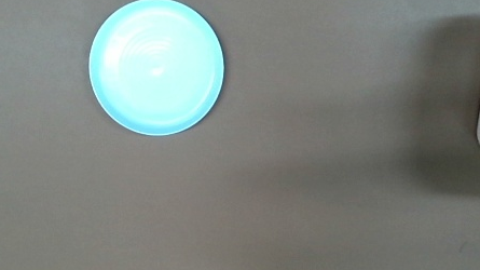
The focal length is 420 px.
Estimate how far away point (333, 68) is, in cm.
58.8
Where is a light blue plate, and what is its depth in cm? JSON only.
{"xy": [155, 52], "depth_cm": 58.4}
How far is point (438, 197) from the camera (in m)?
0.62
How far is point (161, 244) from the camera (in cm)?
63.7
